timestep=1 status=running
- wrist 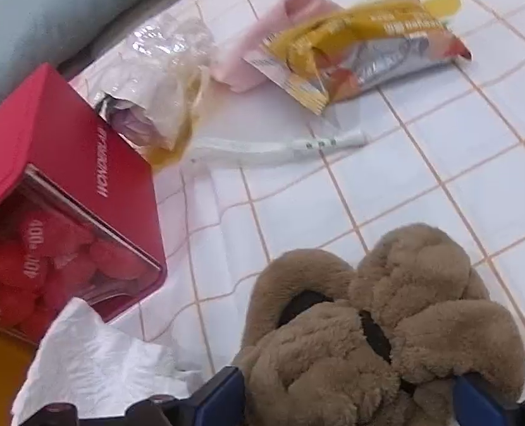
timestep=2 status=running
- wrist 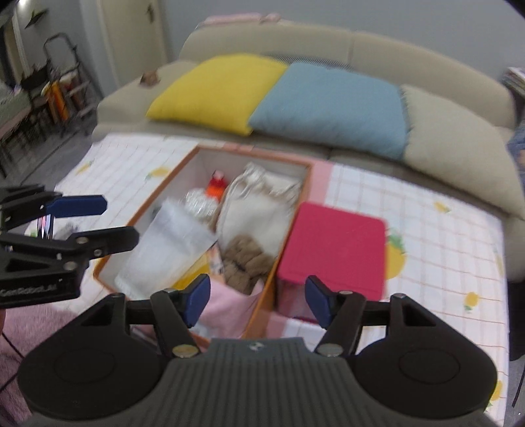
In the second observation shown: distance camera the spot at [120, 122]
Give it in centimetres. 88.5 cm.
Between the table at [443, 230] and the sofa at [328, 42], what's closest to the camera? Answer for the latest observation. The table.
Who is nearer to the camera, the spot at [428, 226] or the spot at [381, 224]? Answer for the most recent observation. The spot at [381, 224].
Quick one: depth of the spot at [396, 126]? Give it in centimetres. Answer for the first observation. 26.1 cm.
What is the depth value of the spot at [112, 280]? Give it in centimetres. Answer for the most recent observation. 28.5 cm.
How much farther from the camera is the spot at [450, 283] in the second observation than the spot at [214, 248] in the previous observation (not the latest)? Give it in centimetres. 6.8 cm.
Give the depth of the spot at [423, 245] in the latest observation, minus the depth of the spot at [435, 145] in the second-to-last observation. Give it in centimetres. 16.2 cm.
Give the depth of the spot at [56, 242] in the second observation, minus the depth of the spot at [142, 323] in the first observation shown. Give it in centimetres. -18.0 cm.
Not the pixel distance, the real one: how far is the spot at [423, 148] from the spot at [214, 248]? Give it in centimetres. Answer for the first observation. 13.0 cm.
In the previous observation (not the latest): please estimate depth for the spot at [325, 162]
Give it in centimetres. 27.2 cm.
